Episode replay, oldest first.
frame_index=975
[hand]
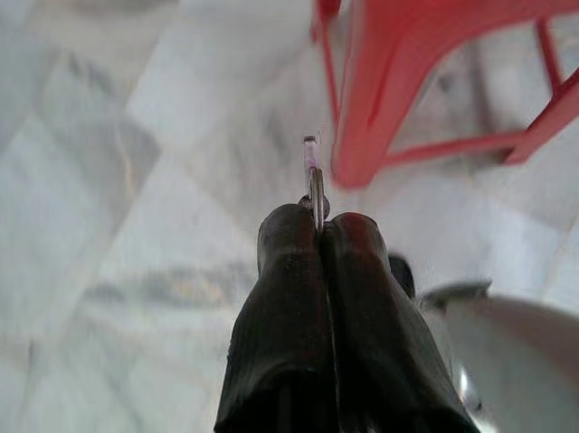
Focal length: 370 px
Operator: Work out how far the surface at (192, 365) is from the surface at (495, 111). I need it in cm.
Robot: 71.7
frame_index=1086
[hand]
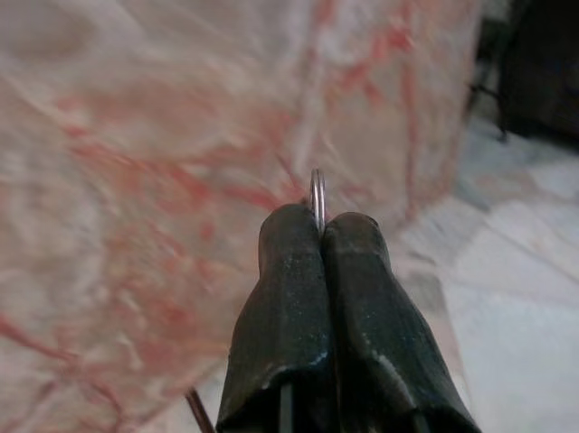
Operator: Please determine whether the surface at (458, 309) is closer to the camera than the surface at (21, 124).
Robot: no
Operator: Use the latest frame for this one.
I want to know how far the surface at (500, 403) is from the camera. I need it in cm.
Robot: 74.8
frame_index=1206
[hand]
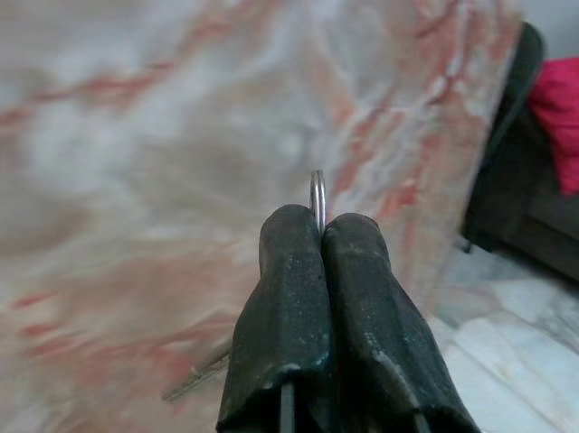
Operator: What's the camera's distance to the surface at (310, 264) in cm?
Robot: 7.0
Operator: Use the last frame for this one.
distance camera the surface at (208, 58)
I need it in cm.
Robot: 22.7
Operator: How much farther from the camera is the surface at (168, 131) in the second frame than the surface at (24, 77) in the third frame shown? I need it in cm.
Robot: 18.8
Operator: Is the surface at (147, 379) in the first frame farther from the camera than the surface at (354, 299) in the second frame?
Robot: yes
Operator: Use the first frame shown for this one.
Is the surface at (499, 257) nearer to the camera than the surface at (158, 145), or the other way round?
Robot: surface at (499, 257)
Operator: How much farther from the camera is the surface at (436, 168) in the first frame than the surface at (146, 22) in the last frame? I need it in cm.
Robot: 45.7
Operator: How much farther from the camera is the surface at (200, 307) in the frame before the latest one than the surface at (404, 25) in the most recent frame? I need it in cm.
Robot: 18.4
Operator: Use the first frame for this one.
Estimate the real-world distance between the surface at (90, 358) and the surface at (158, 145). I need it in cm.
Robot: 44.2
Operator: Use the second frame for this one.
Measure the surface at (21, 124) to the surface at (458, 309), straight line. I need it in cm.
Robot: 91.0
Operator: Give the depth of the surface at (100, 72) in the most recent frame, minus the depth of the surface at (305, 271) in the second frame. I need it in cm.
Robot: 12.6
